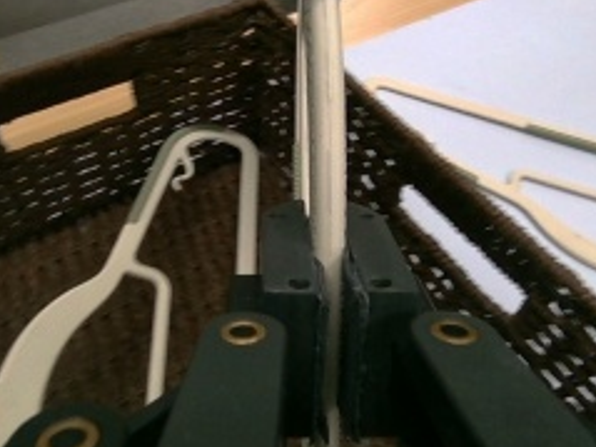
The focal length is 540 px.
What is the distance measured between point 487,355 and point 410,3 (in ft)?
1.92

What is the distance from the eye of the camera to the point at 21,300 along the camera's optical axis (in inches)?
12.35

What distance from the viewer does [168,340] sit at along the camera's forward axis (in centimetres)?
30.8

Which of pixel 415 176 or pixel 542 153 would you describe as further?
pixel 542 153

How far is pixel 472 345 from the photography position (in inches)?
2.78

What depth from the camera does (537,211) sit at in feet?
1.29

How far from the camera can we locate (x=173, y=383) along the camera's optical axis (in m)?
0.29

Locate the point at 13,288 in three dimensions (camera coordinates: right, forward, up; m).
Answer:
(-0.173, 0.318, -0.040)

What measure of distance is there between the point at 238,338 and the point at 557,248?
35.5cm

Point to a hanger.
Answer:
(322, 103)

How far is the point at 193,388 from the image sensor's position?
0.06 meters

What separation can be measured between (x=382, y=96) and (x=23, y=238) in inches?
11.79

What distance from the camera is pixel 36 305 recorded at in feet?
1.02

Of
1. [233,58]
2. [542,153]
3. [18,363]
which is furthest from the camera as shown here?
[542,153]

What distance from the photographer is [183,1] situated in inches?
62.60

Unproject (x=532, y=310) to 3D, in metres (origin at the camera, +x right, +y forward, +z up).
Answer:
(0.099, 0.237, -0.037)

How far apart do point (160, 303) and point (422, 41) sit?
1.154 feet
